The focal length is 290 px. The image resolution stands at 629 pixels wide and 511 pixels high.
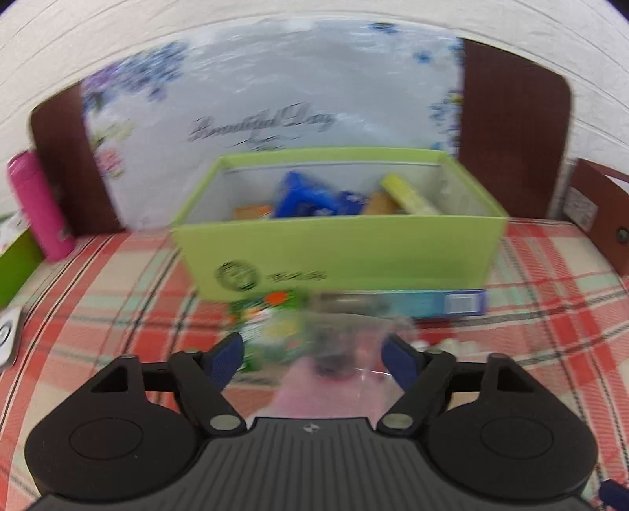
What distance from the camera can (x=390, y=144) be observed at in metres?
0.32

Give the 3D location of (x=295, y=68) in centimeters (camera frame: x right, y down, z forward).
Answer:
(-1.6, -21.4, 26.4)

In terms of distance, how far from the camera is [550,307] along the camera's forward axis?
0.23 metres

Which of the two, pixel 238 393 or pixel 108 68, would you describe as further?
pixel 108 68

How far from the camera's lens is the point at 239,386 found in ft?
0.67

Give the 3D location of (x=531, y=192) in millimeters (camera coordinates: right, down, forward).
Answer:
(338, -113, 341)

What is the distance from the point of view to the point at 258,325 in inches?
8.81

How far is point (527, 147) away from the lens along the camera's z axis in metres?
0.30

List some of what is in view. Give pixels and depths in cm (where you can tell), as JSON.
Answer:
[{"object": "pink bottle", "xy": [39, 208]}, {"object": "lime green box", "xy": [338, 252], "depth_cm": 22.3}, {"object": "clear plastic bottle", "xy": [346, 334]}]

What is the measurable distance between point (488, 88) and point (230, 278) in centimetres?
36.9

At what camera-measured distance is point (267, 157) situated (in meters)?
0.33

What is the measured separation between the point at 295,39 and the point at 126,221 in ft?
1.15

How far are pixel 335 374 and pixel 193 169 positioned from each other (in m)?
0.30

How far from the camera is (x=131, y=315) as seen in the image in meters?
0.26

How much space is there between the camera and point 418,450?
50 mm

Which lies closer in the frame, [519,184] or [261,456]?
[261,456]

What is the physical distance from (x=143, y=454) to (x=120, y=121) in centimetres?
39.1

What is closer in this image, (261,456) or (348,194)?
(261,456)
